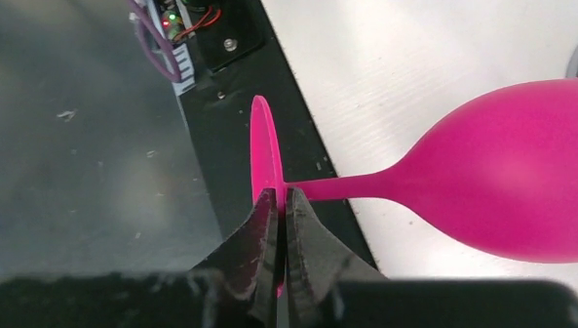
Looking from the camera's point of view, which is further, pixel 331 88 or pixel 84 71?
pixel 84 71

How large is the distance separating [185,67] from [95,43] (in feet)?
0.483

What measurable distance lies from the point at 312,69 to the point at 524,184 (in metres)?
0.296

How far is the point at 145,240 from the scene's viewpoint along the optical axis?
17.66 inches

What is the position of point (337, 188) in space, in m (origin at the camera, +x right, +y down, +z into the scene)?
(0.019, 0.010, 0.166)

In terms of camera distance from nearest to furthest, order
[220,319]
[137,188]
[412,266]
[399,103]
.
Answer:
[220,319]
[412,266]
[399,103]
[137,188]

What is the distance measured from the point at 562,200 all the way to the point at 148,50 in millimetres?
457

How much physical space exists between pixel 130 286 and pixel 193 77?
454 millimetres

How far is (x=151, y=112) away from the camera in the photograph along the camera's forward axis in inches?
18.75

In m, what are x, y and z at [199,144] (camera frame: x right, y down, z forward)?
(-0.096, -0.021, 0.447)

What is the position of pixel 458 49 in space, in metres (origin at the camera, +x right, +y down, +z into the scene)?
(0.154, -0.104, 0.377)

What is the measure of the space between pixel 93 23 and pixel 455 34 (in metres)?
0.438

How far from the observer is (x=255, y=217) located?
0.114 meters

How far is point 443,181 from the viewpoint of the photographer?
0.531ft

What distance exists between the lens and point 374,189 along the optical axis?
0.555 feet

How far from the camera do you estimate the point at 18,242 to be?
50.6 centimetres

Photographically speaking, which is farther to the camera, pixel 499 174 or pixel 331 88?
pixel 331 88

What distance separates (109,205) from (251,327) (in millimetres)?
469

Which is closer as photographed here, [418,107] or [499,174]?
[499,174]

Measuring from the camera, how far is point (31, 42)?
56.4 centimetres

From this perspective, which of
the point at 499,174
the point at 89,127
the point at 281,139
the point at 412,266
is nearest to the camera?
the point at 499,174

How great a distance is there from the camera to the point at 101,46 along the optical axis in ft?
1.707

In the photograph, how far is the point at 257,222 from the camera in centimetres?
11.0
